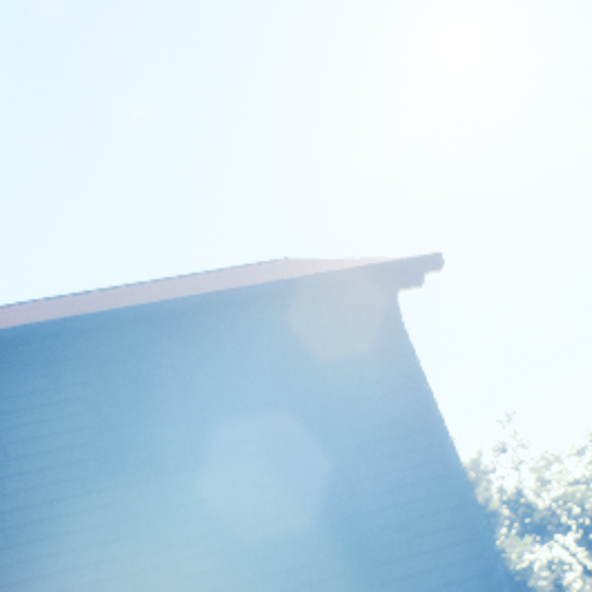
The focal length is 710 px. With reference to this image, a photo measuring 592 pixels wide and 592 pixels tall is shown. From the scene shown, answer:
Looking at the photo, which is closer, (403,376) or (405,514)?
(405,514)

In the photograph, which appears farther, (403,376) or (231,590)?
(403,376)

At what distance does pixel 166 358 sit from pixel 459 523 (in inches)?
133

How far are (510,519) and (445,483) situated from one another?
55190 millimetres

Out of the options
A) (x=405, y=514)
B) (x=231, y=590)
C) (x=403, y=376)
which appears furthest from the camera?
(x=403, y=376)

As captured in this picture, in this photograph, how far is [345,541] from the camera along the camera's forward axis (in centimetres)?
638

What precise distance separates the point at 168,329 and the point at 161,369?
0.45 meters

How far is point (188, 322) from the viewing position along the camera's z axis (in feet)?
24.7

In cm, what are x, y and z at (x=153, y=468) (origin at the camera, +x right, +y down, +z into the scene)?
(-136, 168, 667)

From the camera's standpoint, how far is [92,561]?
20.0ft

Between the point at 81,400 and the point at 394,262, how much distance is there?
357cm

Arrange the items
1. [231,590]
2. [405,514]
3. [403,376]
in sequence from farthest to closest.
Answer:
[403,376] > [405,514] > [231,590]

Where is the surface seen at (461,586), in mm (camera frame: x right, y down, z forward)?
(1509, 2681, 6216)

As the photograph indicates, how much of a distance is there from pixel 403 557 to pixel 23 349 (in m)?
4.22

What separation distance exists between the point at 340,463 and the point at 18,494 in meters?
3.02

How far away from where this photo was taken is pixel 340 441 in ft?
22.9

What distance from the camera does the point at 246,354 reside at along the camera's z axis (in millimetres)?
7508

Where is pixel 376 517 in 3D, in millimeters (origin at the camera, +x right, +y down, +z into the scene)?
(763, 2133, 6549)

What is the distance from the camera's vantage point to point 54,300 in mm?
13099

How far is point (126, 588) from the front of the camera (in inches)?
235

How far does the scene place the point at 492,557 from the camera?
627 centimetres

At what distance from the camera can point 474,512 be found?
21.4ft
